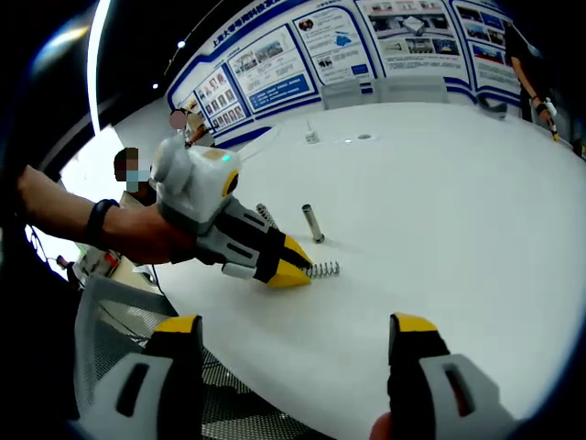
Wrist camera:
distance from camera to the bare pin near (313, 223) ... 24.1 cm
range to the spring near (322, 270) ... 22.2 cm
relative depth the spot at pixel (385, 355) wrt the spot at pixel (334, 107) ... -158.5 cm
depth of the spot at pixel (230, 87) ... 233.0 cm
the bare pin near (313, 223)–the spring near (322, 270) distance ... 6.0 cm
